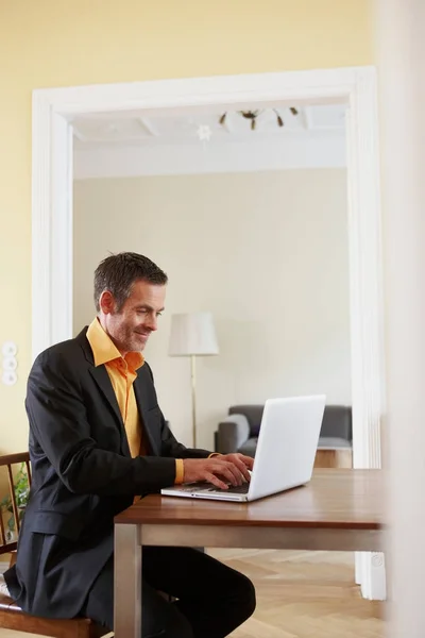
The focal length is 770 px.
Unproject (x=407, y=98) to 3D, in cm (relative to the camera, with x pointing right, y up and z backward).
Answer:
(13, 15, -52)

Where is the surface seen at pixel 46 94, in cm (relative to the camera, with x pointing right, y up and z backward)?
(-89, 121, -415)

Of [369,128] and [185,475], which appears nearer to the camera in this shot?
[185,475]

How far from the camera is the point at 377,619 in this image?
11.3ft

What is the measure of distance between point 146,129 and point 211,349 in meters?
2.17

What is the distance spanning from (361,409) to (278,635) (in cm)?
115

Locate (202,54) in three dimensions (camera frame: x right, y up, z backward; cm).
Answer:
(-5, 139, -408)

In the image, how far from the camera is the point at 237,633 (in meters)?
3.29

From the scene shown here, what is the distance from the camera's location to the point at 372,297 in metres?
3.83

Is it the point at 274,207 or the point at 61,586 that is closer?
the point at 61,586

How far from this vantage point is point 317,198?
7605 millimetres

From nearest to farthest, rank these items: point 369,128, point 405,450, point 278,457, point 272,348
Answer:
1. point 405,450
2. point 278,457
3. point 369,128
4. point 272,348

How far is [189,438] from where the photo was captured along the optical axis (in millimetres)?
7648

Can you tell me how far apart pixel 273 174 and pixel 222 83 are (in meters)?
3.71

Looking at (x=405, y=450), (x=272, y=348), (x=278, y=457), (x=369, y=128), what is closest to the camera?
(x=405, y=450)

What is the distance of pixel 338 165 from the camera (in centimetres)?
758

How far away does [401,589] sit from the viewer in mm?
513

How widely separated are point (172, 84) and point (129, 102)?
0.25 m

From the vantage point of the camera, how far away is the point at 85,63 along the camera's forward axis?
13.7 feet

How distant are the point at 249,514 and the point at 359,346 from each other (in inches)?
91.7

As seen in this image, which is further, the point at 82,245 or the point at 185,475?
the point at 82,245

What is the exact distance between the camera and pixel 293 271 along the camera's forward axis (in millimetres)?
7590

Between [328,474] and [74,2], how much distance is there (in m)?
3.13
